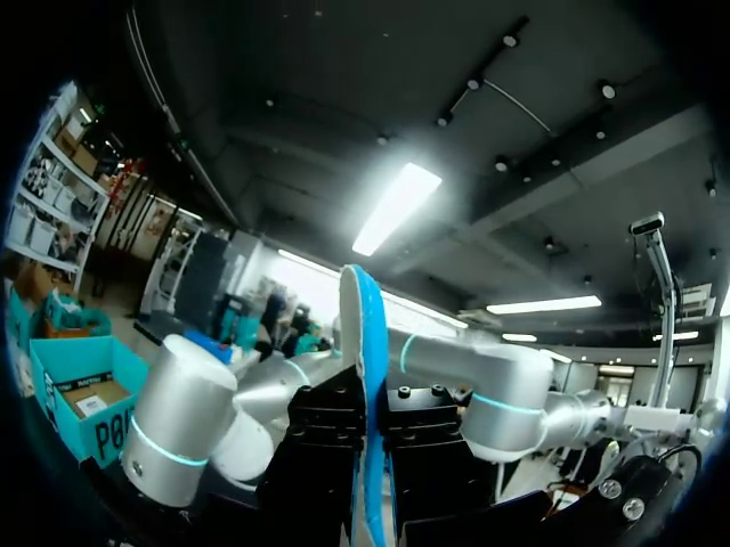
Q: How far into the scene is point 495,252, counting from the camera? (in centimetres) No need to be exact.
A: 280 cm.
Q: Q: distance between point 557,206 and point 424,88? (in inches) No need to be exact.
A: 69 in.
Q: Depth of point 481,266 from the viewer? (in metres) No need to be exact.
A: 3.36 m.
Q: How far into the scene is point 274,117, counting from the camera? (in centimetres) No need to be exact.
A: 205 cm.
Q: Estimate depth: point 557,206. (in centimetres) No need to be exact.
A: 187 cm.
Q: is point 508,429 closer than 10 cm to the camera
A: No.
